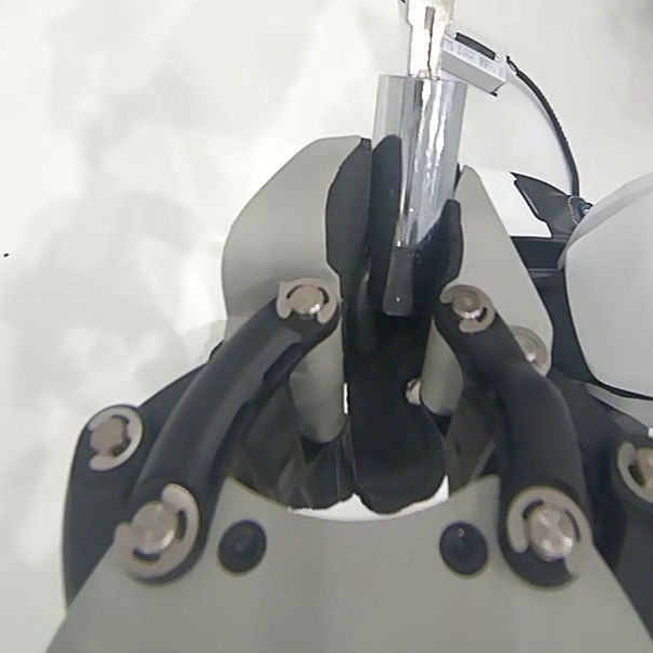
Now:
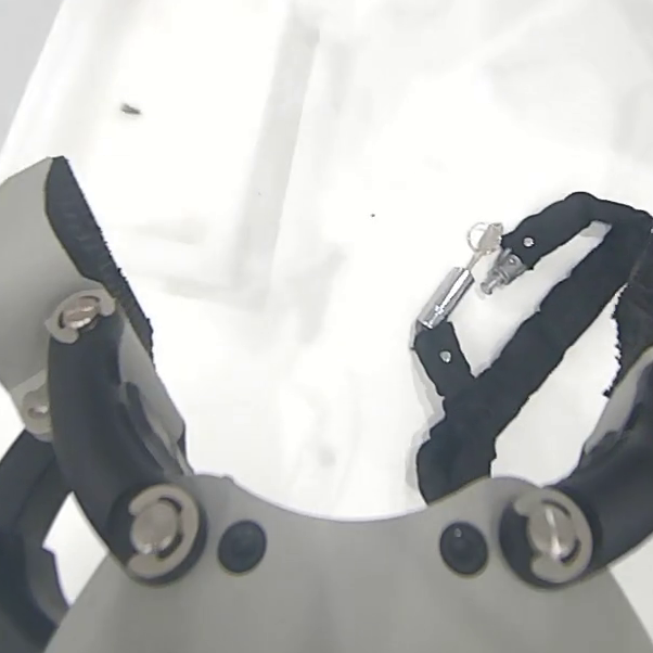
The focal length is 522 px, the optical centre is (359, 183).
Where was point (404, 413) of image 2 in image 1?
[41, 504]
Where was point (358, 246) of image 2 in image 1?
out of view
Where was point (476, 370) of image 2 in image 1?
hidden
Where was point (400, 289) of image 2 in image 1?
[40, 344]
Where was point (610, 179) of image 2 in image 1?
hidden
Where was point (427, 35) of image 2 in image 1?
[97, 17]
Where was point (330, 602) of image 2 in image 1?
on the gripper
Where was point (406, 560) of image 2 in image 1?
on the gripper
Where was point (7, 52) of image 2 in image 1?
out of view
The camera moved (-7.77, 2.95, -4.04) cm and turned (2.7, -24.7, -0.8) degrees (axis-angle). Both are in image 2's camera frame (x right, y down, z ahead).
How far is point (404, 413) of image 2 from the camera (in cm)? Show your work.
Same point in image 1: (41, 504)
Lens distortion: too large to triangulate
Depth ≈ 34.9 cm
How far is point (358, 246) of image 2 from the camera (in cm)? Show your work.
Same point in image 1: out of view, so can't triangulate
Depth ≈ 39.0 cm
